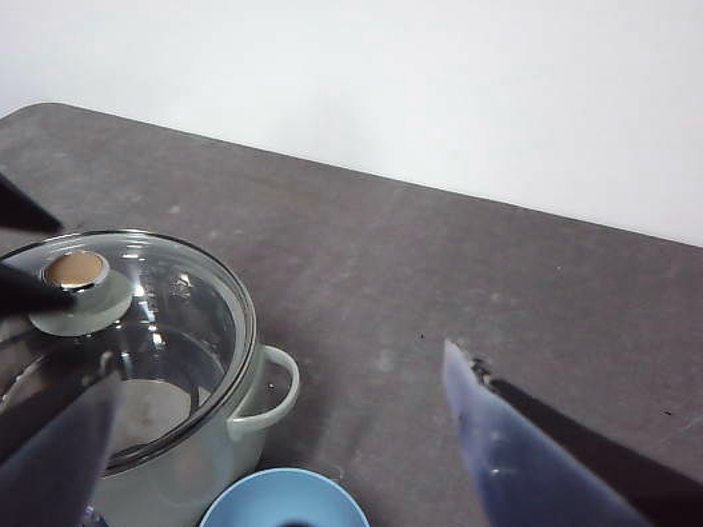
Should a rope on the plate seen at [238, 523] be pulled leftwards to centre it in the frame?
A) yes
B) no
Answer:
B
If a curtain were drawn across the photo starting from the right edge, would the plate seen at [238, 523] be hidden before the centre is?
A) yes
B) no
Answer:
B
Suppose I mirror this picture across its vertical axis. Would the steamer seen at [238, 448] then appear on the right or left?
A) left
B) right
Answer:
B
